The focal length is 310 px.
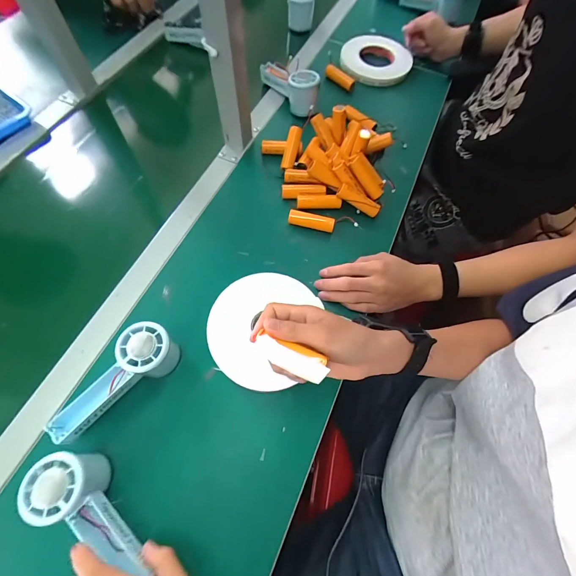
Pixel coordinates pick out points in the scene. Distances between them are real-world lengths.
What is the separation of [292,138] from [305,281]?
0.256m

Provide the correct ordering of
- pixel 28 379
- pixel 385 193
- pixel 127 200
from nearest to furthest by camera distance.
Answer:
pixel 385 193
pixel 127 200
pixel 28 379

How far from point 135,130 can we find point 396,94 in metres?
1.090

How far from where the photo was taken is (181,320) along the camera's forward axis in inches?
16.76

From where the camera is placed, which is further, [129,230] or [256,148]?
[129,230]

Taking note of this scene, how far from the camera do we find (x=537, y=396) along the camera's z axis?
0.885 feet

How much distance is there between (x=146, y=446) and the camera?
0.371 metres

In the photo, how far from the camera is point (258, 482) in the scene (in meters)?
0.380

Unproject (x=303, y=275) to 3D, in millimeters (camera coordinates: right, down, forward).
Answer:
(24, -19, 458)

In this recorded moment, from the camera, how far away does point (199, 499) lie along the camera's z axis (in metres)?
0.362

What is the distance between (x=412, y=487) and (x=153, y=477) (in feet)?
1.005

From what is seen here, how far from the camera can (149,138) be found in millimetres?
1327

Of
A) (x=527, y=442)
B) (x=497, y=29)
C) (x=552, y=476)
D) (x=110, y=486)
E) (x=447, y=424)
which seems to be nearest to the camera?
(x=552, y=476)

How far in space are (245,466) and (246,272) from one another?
25.9cm

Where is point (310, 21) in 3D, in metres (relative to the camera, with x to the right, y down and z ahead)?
(0.053, -0.623, 0.717)

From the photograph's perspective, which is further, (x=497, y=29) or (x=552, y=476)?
(x=497, y=29)

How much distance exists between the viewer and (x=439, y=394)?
0.421 meters

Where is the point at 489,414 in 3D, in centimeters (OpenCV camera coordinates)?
(20.4, 12.8, 31.2)

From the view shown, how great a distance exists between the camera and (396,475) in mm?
395

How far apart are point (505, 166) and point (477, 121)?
98 mm

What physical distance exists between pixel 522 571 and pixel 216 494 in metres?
0.306

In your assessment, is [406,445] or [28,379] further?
[28,379]

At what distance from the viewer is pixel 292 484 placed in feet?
1.248
